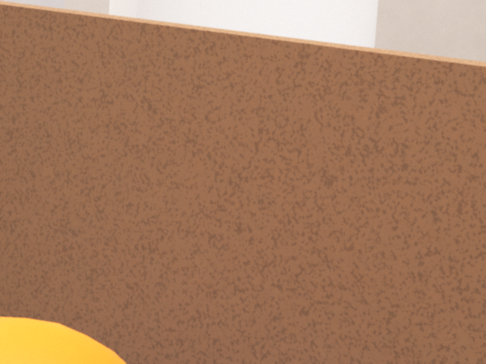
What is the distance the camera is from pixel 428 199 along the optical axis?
0.282m

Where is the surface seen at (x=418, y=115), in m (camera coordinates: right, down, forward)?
(0.036, -0.014, 0.282)

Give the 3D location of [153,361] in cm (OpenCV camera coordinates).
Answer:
(-2.2, 4.4, 34.1)

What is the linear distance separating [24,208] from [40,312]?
0.092 ft

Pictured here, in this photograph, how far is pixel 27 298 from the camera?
0.372 metres

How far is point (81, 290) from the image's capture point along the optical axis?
0.357 meters

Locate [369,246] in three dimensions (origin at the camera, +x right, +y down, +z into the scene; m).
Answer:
(0.027, 0.014, 0.294)

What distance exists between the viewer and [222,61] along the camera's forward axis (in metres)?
0.317

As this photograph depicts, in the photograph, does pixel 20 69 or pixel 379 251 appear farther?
pixel 20 69

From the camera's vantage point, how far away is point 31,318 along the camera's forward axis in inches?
14.61

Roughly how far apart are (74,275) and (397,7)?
3.259m

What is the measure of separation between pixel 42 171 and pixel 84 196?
17 millimetres

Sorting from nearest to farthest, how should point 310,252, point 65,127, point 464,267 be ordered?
point 464,267 → point 310,252 → point 65,127

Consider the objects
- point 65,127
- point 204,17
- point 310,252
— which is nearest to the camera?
point 310,252

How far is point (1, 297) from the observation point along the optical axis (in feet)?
1.243

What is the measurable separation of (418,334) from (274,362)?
4.1 cm

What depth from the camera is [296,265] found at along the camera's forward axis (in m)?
0.308

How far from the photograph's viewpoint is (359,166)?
293 millimetres

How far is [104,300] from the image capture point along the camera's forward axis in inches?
13.82

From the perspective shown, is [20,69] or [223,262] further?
[20,69]

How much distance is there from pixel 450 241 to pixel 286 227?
0.141ft

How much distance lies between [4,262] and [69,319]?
2.9cm
